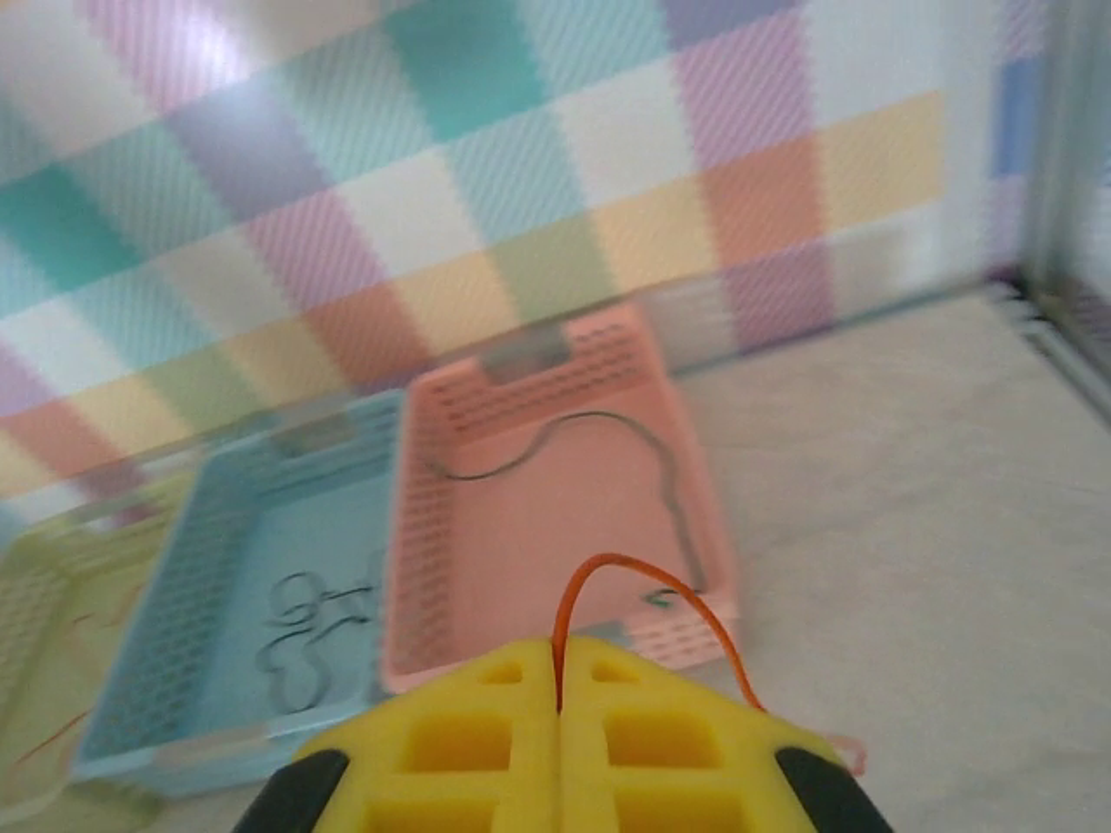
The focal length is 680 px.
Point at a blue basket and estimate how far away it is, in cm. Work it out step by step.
Location: (249, 655)
Endpoints: (200, 790), (370, 397)
Span in pixels = √((370 − 200)² + (790 − 397)²) = 428 px
Actual span ≈ 31.5 cm
Depth = focal length × actual span / span in pixels = 680 × 31.5 / 428 = 50.0 cm
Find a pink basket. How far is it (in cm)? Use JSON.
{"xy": [488, 550], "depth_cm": 53.5}
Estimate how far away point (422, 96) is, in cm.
47.5
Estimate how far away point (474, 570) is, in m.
0.53
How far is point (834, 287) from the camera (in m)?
0.59
